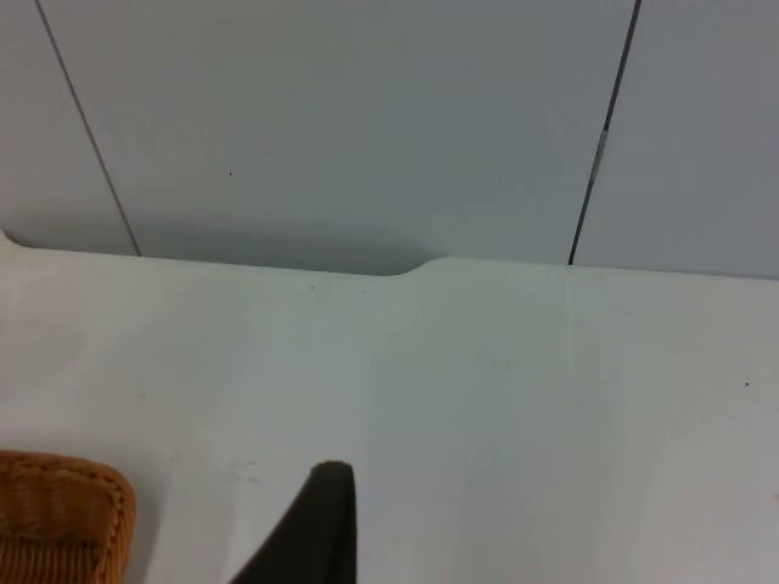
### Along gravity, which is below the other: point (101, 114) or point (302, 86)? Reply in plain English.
The one that's lower is point (101, 114).

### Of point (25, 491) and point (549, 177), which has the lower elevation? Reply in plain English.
Of point (25, 491) and point (549, 177), point (25, 491) is lower.

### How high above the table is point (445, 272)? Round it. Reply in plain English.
Measured up from the table, point (445, 272) is at 0 centimeters.

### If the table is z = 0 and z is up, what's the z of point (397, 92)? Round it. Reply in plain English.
Point (397, 92) is 18 centimeters above the table.

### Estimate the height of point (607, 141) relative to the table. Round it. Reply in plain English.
Relative to the table, the height of point (607, 141) is 15 centimeters.

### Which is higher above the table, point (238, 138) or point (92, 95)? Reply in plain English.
The one that's higher is point (92, 95).

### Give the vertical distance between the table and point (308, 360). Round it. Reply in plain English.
Relative to the table, the height of point (308, 360) is 0 centimeters.

